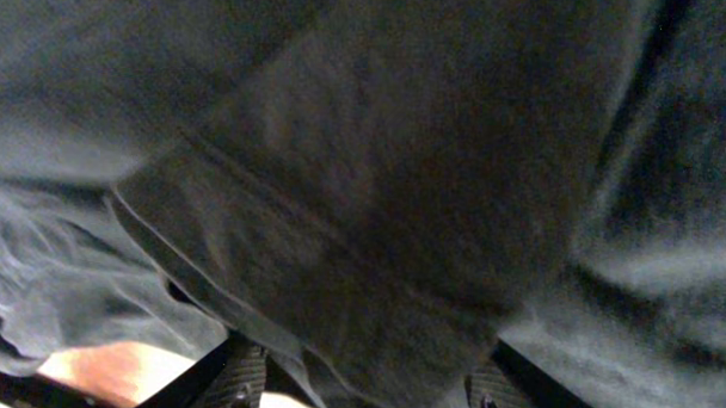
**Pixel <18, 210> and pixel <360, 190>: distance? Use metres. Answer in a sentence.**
The 3D distance between pixel <18, 210> and pixel <360, 190> comes to 0.166 m.

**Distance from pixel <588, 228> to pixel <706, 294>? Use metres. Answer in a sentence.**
A straight line from pixel <706, 294> to pixel <588, 228> would be 0.036 m long.

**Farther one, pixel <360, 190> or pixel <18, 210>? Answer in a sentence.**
Measured from the camera, the farther of pixel <360, 190> and pixel <18, 210> is pixel <18, 210>.

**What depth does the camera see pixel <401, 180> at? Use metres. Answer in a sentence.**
As far as I can tell, pixel <401, 180> is 0.089 m from the camera.

